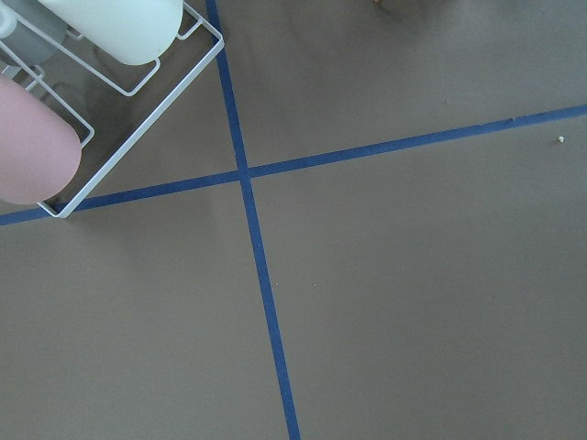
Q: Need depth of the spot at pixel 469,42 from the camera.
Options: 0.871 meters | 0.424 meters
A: 0.424 meters
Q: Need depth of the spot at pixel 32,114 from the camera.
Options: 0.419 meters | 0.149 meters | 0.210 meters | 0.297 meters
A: 0.297 meters
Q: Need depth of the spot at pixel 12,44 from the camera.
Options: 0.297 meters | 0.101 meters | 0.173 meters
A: 0.297 meters
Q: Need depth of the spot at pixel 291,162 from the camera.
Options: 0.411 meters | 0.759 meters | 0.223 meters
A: 0.411 meters
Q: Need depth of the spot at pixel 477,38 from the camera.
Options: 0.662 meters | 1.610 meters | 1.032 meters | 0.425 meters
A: 0.425 meters
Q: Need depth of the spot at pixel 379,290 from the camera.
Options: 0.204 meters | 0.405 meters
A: 0.405 meters
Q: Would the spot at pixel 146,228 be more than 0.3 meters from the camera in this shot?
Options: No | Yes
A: Yes
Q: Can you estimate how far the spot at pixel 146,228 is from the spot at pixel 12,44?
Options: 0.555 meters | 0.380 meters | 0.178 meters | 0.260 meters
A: 0.178 meters
